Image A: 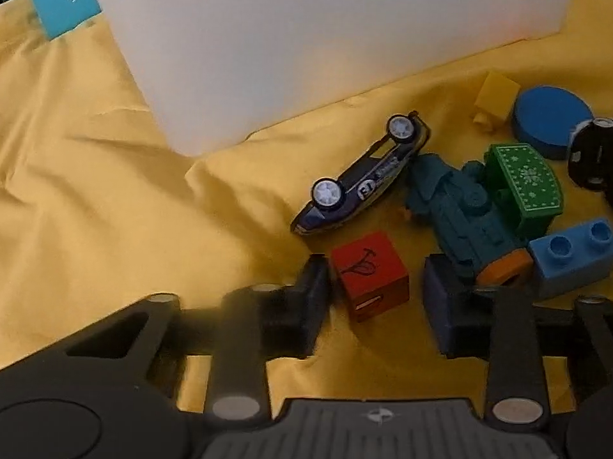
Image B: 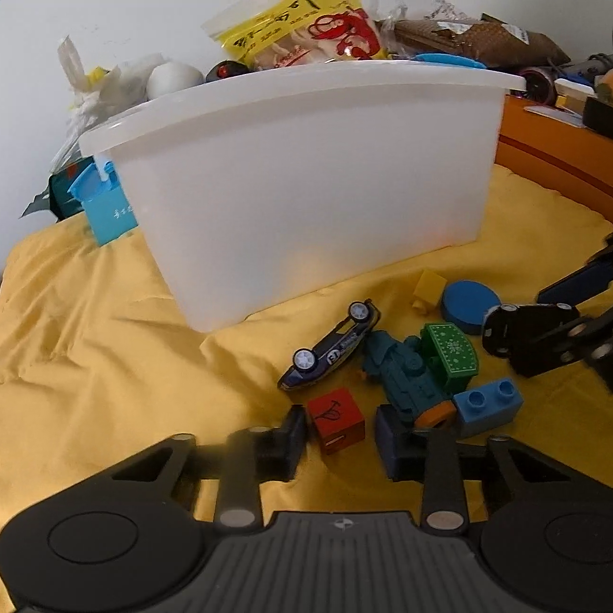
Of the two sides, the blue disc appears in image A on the right.
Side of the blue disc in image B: right.
